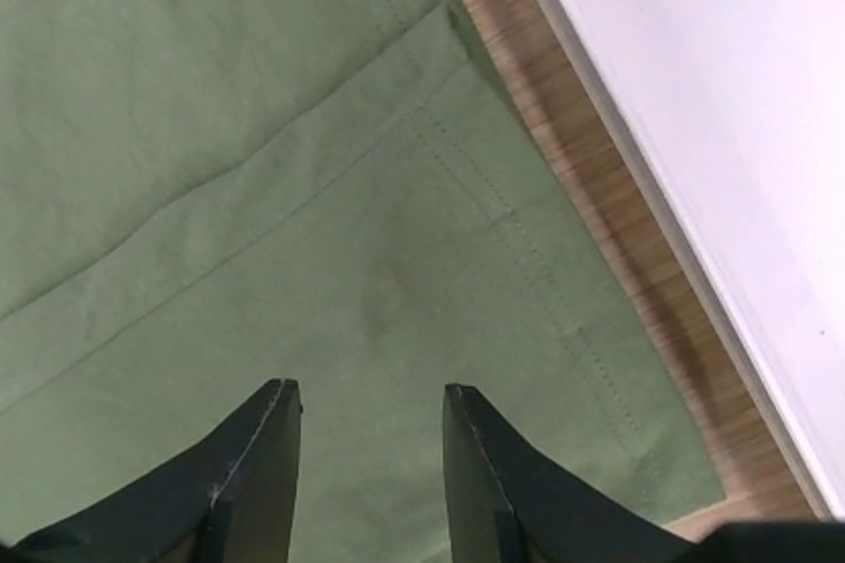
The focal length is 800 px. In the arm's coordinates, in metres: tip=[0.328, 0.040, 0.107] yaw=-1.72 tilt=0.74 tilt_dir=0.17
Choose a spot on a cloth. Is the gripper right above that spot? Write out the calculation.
Cloth: at (126, 116)
Spot straight below the gripper: (457, 312)
Gap right in the image ≈ -0.107 m
Gap up in the image ≈ 0.058 m
Image right, in the arm's axes = (cos(yaw), sin(yaw)) = (cos(-1.72), sin(-1.72)) = (-0.149, -0.989)
Image up, in the arm's axes = (-sin(yaw), cos(yaw)) = (0.989, -0.149)
Move = gap right × image right + gap up × image up = -0.107 × (-0.149, -0.989) + 0.058 × (0.989, -0.149) = (0.073, 0.097) m
Target = tip + move = (0.328, 0.040) + (0.073, 0.097) = (0.401, 0.137) m
Length of the move = √(0.073² + 0.097²) = 0.121 m
Lined up (within 0.02 m)? 0.121 ≥ 0.02, so no
